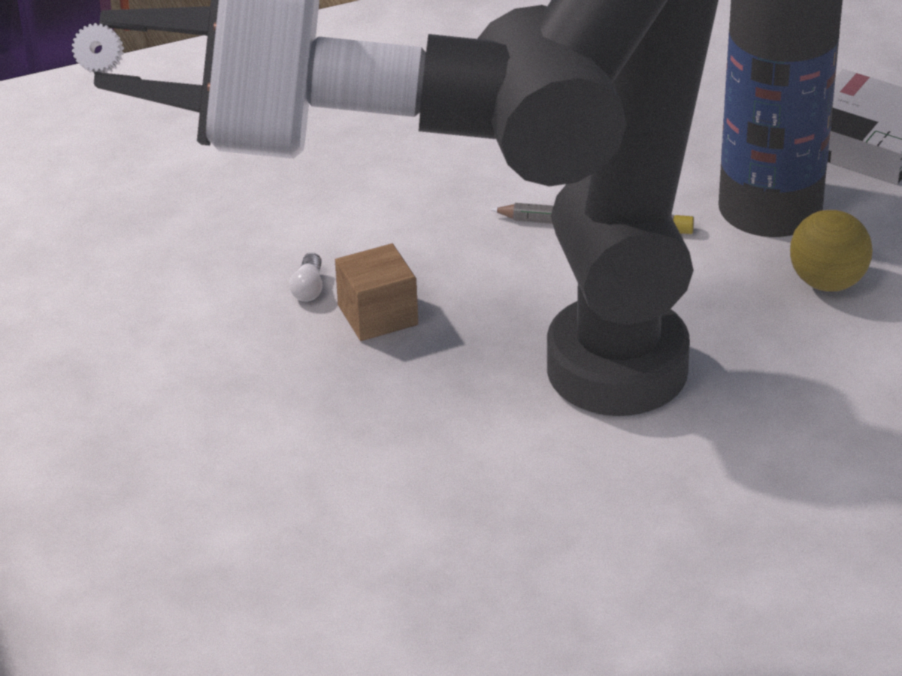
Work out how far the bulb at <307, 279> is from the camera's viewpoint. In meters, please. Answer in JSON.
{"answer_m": 1.69}

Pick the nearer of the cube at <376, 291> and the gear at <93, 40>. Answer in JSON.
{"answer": "gear"}

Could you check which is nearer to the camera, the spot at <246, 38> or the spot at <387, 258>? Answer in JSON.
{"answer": "spot at <246, 38>"}

